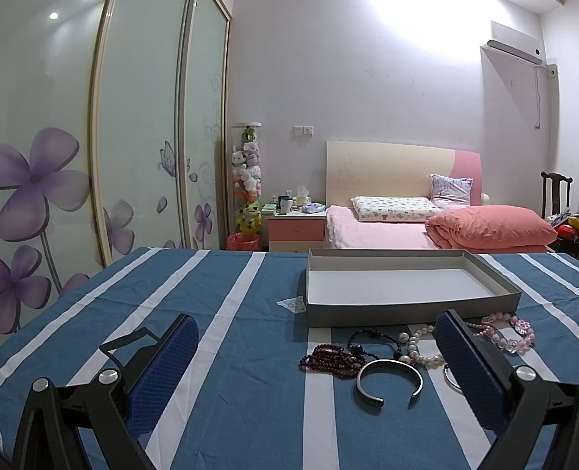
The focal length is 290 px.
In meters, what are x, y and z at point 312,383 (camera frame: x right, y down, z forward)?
(0.020, 0.150, 0.259)

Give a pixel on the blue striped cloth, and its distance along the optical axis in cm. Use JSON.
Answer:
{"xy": [235, 399], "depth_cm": 23.7}

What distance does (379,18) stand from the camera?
1.99 m

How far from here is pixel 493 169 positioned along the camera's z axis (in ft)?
7.44

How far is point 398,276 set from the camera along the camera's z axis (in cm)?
49.0

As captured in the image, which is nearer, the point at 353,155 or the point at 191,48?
the point at 191,48

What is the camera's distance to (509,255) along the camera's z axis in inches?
21.90

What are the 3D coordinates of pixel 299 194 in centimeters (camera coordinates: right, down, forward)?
(7.9, -33.2, 235.7)

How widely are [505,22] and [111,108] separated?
3.63 metres

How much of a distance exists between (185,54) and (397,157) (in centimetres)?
185.7

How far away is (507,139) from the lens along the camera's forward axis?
216.9 cm

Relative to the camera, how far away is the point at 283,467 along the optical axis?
0.17 m

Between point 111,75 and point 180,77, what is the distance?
673mm

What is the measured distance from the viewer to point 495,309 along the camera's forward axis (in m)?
0.33

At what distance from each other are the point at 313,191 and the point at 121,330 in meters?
2.26

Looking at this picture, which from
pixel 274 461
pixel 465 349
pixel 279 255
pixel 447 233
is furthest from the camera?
pixel 447 233

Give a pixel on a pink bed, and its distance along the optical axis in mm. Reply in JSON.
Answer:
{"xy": [383, 235], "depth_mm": 1717}

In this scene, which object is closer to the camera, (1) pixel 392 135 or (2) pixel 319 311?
(2) pixel 319 311

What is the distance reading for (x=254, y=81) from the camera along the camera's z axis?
2257 mm
